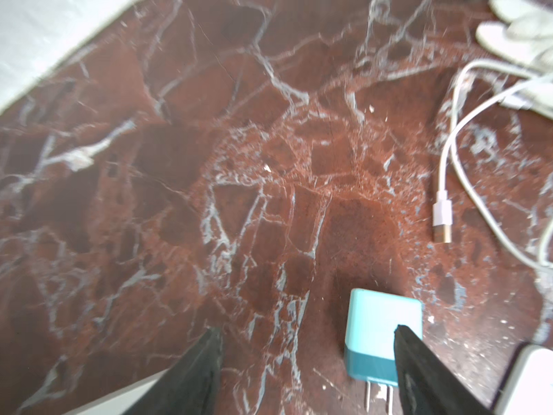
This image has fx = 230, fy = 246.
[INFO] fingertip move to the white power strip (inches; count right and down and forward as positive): [5.7, 2.6, 0.6]
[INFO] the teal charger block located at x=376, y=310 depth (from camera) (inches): 5.4
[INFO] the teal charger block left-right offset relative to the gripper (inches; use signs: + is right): 1.6
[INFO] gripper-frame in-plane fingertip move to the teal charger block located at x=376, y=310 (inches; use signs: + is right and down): [1.6, 1.0]
